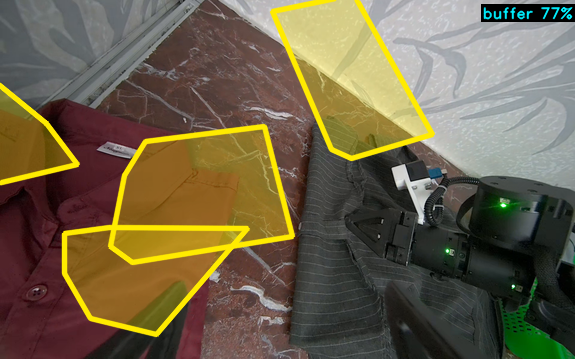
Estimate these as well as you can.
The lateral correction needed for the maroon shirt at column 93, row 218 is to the left.
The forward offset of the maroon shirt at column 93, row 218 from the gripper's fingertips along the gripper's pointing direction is eleven centimetres.
